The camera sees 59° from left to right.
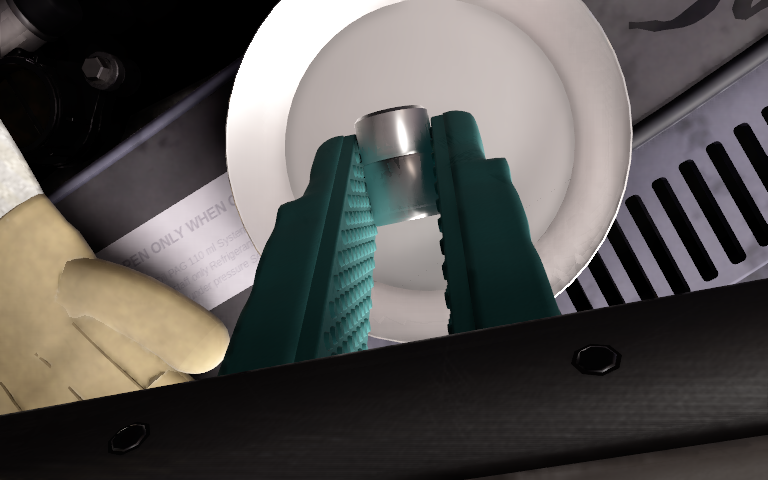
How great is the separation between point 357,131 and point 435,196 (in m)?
0.026

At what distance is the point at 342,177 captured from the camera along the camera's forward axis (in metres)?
0.155

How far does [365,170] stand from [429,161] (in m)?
0.017

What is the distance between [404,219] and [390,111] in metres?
0.027

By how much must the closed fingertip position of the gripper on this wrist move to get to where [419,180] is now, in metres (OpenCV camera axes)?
(0.004, 0.006, -0.017)

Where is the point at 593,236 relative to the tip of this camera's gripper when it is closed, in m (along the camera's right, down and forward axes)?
(0.071, 0.019, 0.063)

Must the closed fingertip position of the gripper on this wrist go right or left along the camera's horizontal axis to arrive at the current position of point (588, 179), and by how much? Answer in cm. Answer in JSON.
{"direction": "right", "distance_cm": 7.2}

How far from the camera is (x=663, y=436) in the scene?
2.29 inches

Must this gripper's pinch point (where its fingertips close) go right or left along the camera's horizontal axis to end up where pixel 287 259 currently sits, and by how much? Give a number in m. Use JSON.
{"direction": "left", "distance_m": 0.023}

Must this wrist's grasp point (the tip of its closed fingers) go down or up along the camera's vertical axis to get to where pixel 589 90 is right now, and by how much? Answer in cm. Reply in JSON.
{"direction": "up", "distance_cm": 3.6}

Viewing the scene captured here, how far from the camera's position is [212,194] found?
0.957ft

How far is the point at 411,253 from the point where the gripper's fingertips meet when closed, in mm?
98

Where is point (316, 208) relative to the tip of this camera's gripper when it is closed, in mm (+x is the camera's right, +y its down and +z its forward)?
(-19, 14, -43)

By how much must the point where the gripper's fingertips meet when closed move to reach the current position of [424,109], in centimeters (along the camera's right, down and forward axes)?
(0.5, -1.3, -1.2)

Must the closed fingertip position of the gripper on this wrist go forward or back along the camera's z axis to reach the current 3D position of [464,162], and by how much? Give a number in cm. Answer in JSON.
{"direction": "back", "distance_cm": 4.1}

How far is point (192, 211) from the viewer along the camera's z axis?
0.294 metres

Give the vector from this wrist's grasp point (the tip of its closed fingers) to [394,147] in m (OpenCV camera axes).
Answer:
(-0.003, -0.002, -0.017)

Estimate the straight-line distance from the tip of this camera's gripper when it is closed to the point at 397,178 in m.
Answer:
0.018

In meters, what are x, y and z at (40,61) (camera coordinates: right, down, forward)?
(-0.209, -0.109, 0.414)

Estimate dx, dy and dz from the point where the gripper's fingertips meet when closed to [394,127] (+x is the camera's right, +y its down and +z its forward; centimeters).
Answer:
(-0.3, -0.7, -1.8)
